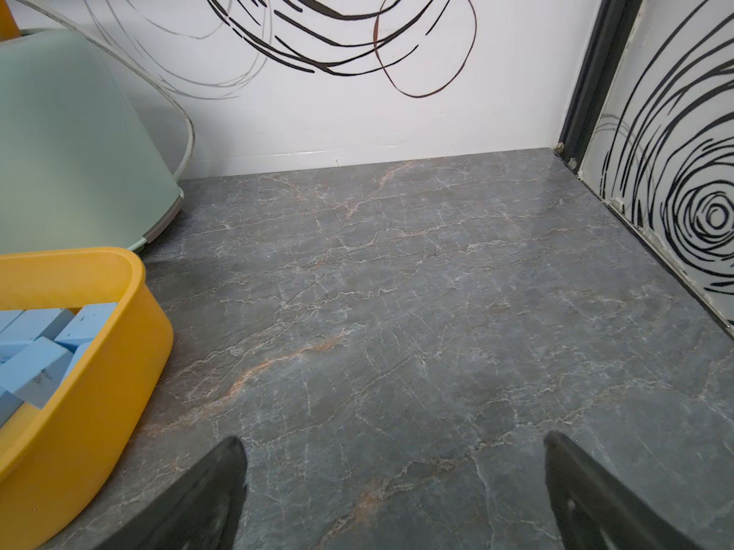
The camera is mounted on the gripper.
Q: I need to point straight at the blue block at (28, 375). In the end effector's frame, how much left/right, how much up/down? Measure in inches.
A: Left: 8.9 in, down: 1.9 in.
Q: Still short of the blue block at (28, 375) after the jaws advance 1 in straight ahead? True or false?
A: True.
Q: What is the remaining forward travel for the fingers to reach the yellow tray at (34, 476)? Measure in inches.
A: 0.7 in.
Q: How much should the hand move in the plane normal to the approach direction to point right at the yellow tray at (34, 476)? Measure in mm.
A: Left: 157 mm, down: 46 mm.
